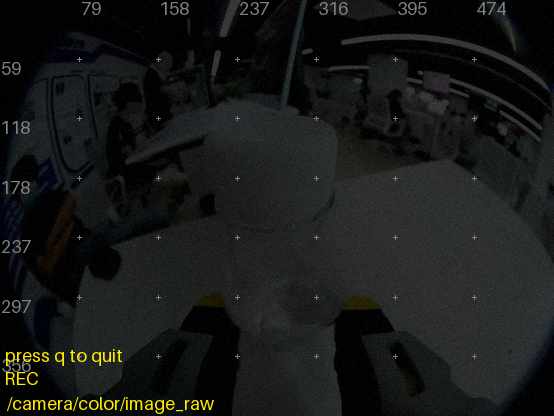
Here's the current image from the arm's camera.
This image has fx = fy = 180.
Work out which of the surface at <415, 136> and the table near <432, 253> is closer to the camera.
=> The table near <432, 253>.
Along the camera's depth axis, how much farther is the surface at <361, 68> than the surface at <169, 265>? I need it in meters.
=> 2.82 m.
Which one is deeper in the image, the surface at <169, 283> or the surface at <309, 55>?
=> The surface at <309, 55>.
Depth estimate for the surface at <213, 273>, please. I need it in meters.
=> 0.21 m.
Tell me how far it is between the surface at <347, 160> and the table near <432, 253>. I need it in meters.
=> 2.25 m.
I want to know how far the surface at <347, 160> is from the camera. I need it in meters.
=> 2.25 m.
